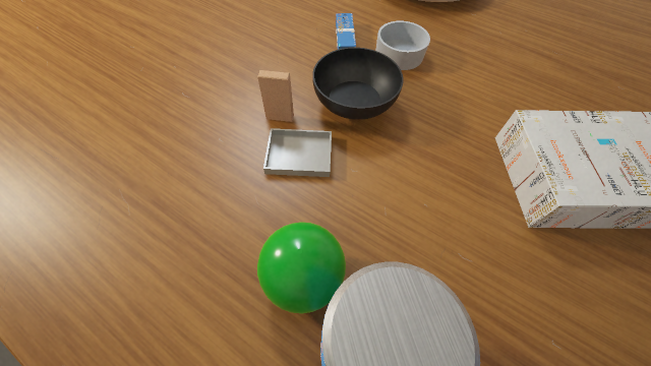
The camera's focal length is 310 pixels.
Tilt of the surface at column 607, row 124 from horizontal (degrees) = 0
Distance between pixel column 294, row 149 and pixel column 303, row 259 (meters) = 0.156
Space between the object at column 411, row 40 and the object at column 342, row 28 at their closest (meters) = 0.028
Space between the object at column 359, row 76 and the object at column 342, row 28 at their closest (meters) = 0.041
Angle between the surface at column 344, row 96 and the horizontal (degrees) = 0
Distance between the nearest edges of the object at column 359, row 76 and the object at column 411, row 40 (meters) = 0.034
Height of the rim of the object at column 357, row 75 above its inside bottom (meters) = 0.034
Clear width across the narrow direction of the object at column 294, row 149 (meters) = 0.050
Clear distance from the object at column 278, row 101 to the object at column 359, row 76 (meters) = 0.025
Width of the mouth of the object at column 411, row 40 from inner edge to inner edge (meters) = 0.061
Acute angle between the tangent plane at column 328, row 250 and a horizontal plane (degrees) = 37
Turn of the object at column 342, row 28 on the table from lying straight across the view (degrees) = 89
